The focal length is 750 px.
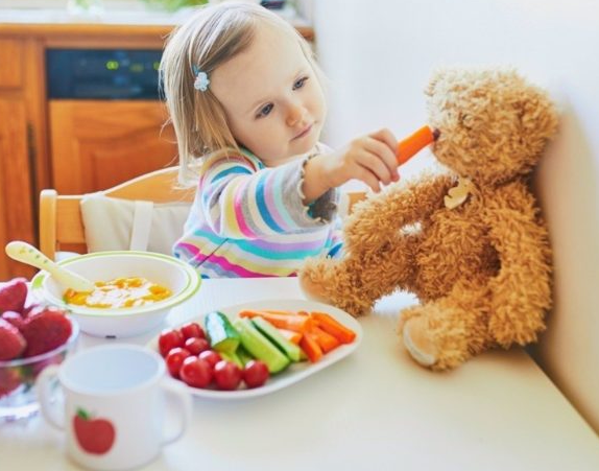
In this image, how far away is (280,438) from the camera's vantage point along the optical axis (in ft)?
2.05

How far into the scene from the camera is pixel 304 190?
836mm

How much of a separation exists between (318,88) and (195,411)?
54 centimetres

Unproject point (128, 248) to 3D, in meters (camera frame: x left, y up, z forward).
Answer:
(0.28, -0.02, 1.25)

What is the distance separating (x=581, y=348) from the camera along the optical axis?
684 mm

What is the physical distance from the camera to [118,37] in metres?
2.03

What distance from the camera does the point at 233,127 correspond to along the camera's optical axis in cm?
103

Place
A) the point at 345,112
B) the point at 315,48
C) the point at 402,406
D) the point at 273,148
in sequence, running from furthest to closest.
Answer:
the point at 315,48
the point at 345,112
the point at 273,148
the point at 402,406

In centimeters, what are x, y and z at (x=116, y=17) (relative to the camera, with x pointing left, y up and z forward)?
(52, 62, 215)

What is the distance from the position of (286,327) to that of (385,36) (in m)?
0.68

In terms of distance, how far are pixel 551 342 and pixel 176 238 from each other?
0.74 m

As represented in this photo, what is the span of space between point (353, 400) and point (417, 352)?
89 mm

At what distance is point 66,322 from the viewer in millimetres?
652

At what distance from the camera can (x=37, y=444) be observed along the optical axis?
2.00 ft

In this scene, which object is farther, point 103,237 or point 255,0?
point 255,0

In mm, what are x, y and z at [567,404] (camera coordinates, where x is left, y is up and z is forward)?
(-243, -153, 683)

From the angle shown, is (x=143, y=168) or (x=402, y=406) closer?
(x=402, y=406)

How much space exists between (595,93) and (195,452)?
17.3 inches

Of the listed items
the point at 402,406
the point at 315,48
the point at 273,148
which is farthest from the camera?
the point at 315,48

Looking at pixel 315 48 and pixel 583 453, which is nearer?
pixel 583 453

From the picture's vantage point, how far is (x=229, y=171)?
0.99 metres

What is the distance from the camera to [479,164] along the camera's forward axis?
0.72m

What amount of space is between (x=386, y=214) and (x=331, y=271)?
0.31ft
